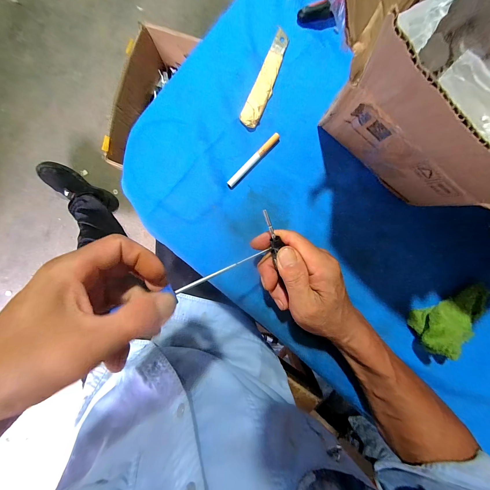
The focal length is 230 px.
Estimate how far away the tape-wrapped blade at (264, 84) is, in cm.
27.2
